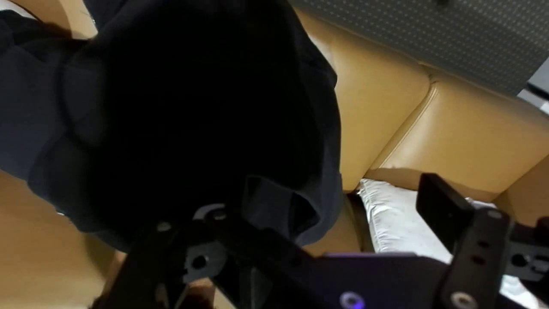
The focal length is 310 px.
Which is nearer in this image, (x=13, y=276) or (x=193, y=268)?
(x=193, y=268)

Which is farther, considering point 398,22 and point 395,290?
point 398,22

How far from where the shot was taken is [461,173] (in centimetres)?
112.2

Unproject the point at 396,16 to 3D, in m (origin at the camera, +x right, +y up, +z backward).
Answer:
(0.489, 0.566, -1.286)

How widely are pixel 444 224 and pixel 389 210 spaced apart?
933mm

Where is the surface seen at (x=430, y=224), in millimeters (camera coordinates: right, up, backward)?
(73, -33, -150)

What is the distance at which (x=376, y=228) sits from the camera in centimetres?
98.8

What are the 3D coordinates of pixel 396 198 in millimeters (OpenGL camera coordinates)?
(396, -146, -1045)

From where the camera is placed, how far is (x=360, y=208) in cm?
116.0

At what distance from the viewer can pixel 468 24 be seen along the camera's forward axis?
1320mm

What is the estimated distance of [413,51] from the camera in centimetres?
137.1

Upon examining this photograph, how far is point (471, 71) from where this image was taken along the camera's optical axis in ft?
4.659

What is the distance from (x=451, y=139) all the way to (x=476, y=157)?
0.461ft

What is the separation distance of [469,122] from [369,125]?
12.99 inches

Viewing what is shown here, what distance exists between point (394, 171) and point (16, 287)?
3.498ft

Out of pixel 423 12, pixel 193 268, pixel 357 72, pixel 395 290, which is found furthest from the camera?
pixel 423 12

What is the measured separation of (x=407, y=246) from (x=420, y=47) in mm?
883

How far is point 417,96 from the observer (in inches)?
37.04

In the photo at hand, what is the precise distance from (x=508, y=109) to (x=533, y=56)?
588 millimetres

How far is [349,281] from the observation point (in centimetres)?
7.6

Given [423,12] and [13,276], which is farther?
[423,12]

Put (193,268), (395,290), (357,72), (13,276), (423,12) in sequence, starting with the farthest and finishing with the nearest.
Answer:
(423,12) > (357,72) > (13,276) > (193,268) > (395,290)

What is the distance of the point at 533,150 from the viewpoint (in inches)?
43.98
